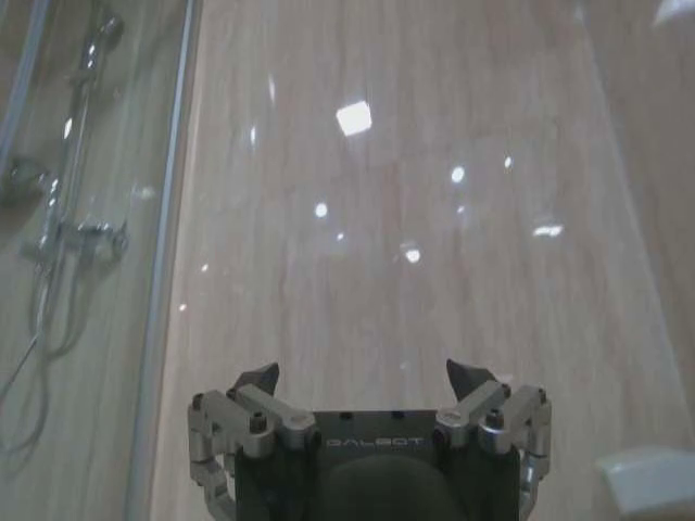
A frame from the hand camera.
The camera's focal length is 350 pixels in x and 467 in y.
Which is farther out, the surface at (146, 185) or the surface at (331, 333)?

the surface at (146, 185)

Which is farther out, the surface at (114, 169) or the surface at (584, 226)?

the surface at (114, 169)

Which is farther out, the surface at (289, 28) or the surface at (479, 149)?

the surface at (289, 28)

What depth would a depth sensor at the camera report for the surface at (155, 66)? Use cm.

111.1 cm

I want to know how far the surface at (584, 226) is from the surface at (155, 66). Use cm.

123.2 cm

